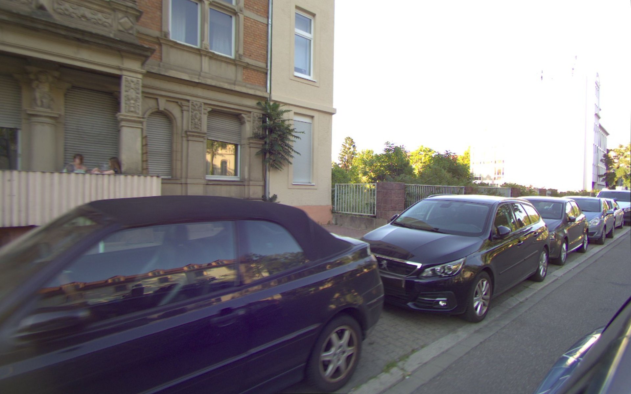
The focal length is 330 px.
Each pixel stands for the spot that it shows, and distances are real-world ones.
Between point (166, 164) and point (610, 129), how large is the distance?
99.1 metres

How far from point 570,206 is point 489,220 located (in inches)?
198

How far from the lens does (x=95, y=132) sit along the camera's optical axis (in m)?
8.30

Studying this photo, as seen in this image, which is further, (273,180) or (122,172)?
(273,180)

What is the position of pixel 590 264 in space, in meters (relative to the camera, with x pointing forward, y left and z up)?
(7.12, -6.09, -1.50)

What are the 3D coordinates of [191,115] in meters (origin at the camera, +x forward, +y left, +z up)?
(9.37, 3.45, 2.15)

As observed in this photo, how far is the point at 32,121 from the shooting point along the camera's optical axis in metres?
7.07

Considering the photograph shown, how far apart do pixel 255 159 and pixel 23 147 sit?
5680 mm

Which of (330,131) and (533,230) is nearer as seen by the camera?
(533,230)

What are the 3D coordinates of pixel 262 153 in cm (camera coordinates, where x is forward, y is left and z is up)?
(1092, 164, 128)

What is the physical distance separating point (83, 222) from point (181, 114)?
8.32 metres

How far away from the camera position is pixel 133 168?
745 centimetres

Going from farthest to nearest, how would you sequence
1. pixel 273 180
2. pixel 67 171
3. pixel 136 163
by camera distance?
pixel 273 180, pixel 136 163, pixel 67 171

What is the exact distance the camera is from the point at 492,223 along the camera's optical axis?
446 cm

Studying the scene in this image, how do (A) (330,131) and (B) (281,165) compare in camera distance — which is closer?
(B) (281,165)

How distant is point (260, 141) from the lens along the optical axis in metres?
10.7

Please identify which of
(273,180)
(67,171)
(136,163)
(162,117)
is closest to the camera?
(67,171)

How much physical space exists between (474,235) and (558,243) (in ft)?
14.1

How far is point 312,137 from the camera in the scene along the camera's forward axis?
482 inches

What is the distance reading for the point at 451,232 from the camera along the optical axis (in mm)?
4426

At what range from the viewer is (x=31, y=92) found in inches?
283

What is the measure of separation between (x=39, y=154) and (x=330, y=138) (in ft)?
28.7

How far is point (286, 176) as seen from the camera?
1142 centimetres
